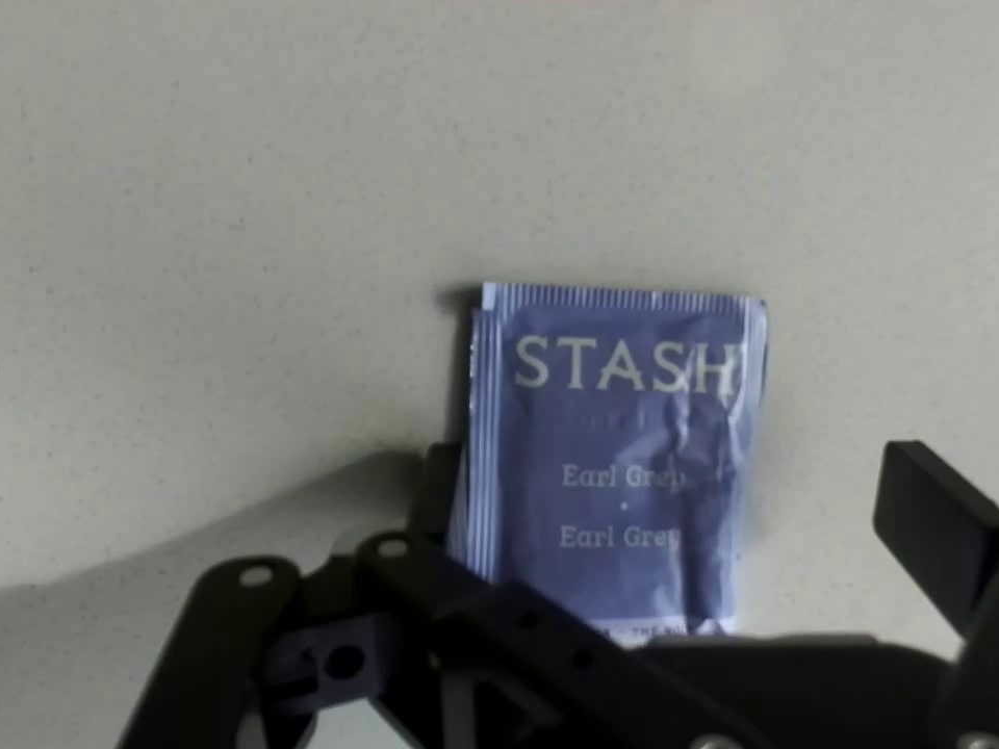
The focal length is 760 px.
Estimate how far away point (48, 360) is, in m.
0.147
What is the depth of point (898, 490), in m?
0.152
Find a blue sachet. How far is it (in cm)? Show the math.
Location: (618, 372)
Edges: (468, 444), (748, 475)
Span in the image = √((748 − 468)² + (475 − 444)²) = 282 px
True span ≈ 6.0 cm
Depth = focal length × true span / span in the image = 760 × 6.0 / 282 = 16.2 cm
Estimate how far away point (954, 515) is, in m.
0.131
